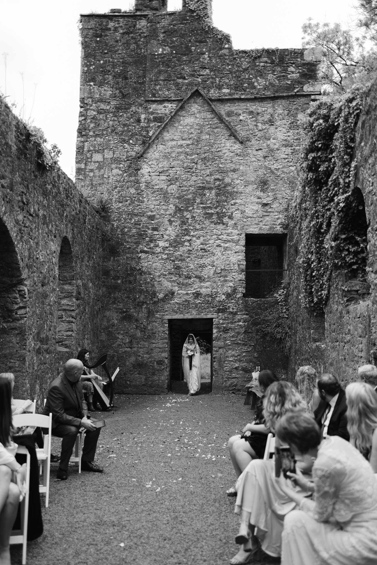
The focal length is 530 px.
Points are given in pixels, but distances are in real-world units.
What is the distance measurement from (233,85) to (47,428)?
1049 centimetres

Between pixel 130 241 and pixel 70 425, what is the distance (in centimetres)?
765

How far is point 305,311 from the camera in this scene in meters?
9.32

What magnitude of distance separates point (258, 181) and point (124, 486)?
9054mm

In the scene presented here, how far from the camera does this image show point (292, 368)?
36.8 feet

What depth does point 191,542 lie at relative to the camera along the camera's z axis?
3.50m

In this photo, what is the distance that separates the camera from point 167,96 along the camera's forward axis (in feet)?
42.2

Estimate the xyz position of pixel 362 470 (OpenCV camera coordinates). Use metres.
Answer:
(0.78, 0.85, 2.37)

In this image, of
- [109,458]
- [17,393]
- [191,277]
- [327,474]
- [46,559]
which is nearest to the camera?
[327,474]

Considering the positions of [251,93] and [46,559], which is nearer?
[46,559]

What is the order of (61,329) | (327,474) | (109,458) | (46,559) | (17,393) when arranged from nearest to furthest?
(327,474)
(46,559)
(109,458)
(17,393)
(61,329)

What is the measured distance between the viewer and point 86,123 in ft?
42.2

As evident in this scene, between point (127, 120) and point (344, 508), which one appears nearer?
point (344, 508)

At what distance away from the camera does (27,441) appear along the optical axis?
357 cm

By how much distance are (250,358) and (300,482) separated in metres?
9.43

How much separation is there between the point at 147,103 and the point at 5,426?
11.0m

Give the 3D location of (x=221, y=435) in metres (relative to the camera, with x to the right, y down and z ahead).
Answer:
(0.45, 2.10, 7.22)

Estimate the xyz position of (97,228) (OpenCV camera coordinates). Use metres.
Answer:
(-2.05, -1.22, 11.91)

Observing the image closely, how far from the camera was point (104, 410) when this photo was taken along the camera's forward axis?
377 inches

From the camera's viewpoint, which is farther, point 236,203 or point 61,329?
point 236,203

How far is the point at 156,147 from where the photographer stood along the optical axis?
41.7 feet

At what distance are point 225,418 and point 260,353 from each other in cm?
345

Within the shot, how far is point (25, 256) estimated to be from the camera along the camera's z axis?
24.4 ft
